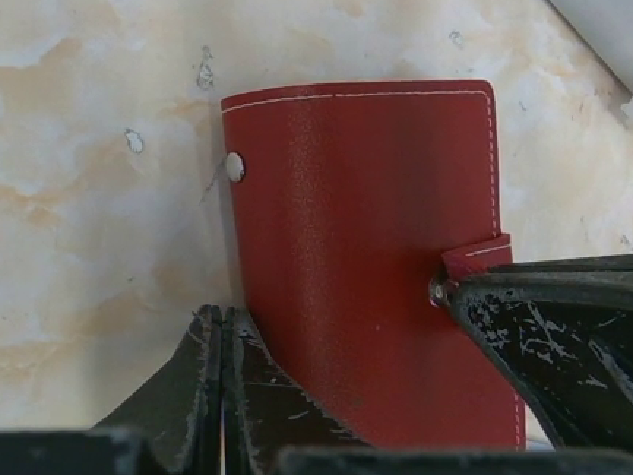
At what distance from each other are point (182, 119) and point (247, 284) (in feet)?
0.14

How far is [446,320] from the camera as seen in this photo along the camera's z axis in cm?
16.2

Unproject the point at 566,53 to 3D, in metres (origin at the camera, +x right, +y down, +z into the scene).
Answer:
(0.078, -0.058, 0.213)

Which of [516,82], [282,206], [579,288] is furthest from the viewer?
[516,82]

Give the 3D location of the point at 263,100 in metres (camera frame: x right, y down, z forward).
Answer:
(-0.012, -0.031, 0.141)

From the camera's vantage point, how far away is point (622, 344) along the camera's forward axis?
0.11 meters

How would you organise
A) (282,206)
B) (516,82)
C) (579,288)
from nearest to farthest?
(579,288) → (282,206) → (516,82)

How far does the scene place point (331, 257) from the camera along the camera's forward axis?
0.14m

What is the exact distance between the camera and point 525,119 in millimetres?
204

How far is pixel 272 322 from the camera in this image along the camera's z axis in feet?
0.48

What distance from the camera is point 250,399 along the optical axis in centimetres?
9.2

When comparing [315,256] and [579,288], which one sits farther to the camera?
[315,256]

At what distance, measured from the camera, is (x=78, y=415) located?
0.14 metres

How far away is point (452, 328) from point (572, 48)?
0.356 feet

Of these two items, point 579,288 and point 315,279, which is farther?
point 315,279

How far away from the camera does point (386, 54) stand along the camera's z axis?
0.18m

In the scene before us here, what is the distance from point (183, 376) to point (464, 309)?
0.07m

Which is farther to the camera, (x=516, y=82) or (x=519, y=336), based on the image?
(x=516, y=82)

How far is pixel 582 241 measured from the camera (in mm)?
215

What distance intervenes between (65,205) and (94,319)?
2.7 cm

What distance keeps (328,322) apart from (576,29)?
135 millimetres

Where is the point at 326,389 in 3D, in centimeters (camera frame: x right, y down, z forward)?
(0.2, 3.5, 14.8)

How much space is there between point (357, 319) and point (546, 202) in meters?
0.09
